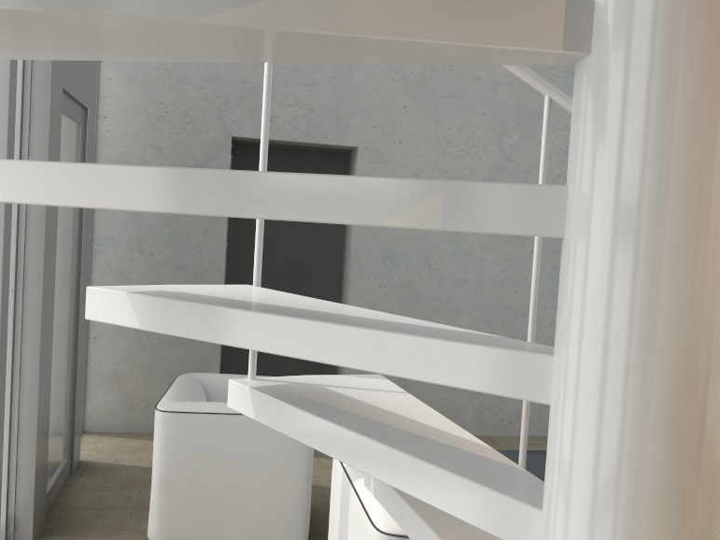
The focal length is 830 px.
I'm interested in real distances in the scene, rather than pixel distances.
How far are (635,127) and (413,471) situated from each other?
629 millimetres

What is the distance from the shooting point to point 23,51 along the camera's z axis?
43.8 inches

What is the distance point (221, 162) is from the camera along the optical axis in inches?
229

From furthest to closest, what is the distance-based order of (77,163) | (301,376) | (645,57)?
(301,376), (77,163), (645,57)

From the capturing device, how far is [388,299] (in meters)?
6.08

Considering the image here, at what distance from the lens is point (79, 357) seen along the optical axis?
4.92m

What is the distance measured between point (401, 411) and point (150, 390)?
4.60 m

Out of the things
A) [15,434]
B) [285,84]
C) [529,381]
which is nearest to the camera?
[529,381]

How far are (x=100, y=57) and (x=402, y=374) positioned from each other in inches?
22.9

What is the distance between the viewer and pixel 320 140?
19.4ft

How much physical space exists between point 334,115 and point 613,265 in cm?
521

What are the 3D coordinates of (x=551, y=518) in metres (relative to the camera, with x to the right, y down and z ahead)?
(0.22, 0.28, 0.93)

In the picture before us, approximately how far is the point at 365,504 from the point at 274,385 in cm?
97

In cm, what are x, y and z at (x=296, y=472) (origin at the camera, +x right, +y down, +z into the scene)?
(-28, 90, 369)

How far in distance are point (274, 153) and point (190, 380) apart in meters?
2.48

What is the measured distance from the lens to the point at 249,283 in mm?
6254

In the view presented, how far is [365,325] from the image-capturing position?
117 centimetres

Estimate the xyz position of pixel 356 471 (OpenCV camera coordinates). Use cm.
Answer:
(-1, 69, 284)

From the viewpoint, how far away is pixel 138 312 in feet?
4.67

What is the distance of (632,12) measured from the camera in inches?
33.3

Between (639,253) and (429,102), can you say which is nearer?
(639,253)

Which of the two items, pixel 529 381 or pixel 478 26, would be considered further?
pixel 529 381

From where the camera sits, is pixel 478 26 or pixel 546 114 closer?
pixel 478 26
